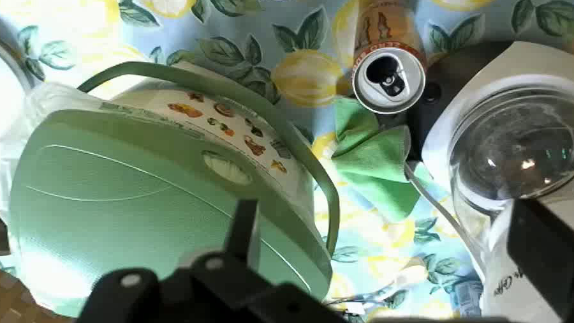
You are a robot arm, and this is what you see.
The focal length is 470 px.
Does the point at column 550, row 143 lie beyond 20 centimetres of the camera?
Yes.

